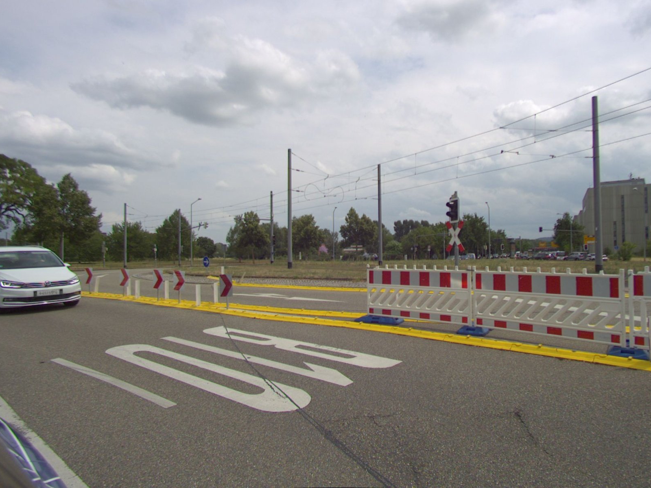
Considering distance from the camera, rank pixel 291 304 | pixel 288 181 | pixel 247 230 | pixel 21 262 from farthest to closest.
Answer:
pixel 247 230, pixel 288 181, pixel 21 262, pixel 291 304

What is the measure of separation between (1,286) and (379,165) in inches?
1135

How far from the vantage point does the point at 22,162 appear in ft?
171

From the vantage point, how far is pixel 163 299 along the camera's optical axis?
35.6 feet

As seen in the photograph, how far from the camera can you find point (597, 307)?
8.15 meters

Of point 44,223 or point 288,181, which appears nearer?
point 288,181

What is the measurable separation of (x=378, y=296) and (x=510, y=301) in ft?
11.0

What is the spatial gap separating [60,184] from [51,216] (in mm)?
5613

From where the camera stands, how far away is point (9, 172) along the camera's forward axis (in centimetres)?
4897

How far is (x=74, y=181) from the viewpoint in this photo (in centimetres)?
5085

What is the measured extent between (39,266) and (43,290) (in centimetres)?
85

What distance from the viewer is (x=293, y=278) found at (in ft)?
54.9

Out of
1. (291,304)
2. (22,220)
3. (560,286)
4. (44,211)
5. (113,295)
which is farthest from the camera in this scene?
(22,220)

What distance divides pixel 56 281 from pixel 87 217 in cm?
4525

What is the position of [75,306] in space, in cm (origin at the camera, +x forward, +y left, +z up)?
(1055, 633, -153)

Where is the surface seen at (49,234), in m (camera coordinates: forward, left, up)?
(47.40, 31.31, 1.08)

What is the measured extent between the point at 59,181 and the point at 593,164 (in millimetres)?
55065

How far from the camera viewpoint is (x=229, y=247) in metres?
78.2

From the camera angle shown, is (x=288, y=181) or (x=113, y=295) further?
(x=288, y=181)

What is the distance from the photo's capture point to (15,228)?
53.1 meters

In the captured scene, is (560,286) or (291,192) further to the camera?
(291,192)

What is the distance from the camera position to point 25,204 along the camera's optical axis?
48.7 m

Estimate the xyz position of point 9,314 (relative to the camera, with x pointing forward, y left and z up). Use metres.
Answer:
(9.49, 7.16, -1.54)
